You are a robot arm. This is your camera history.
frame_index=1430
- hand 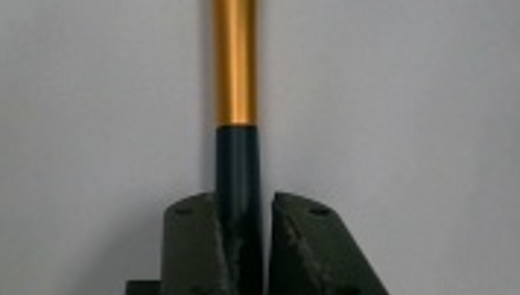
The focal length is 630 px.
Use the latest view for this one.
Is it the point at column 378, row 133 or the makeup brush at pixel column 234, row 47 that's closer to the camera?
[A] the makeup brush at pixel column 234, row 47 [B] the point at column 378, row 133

A

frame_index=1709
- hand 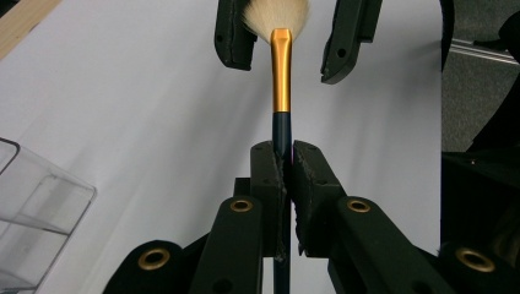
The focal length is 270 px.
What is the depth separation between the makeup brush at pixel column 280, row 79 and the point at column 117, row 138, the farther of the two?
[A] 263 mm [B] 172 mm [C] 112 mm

B

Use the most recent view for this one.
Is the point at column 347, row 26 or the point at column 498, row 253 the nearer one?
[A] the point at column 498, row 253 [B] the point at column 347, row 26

B

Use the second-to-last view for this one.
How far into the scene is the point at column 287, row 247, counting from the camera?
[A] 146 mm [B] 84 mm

B

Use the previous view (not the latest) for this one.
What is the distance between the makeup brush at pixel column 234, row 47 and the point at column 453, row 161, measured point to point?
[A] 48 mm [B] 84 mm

A

